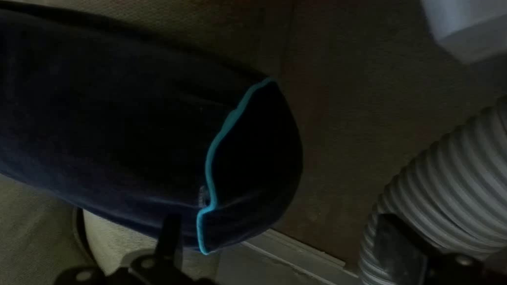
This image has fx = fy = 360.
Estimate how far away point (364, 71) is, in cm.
90.6
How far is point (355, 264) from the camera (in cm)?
120.7
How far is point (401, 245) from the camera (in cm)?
13.9
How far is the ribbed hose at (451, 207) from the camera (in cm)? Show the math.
True span ≈ 12.4 cm
Edges: (418, 156), (485, 257)
Span in pixels = sqrt((485 - 418)^2 + (257 - 156)^2) = 121 px
Depth = focal length * true span / span in pixels = 360 * 12.4 / 121 = 36.9 cm
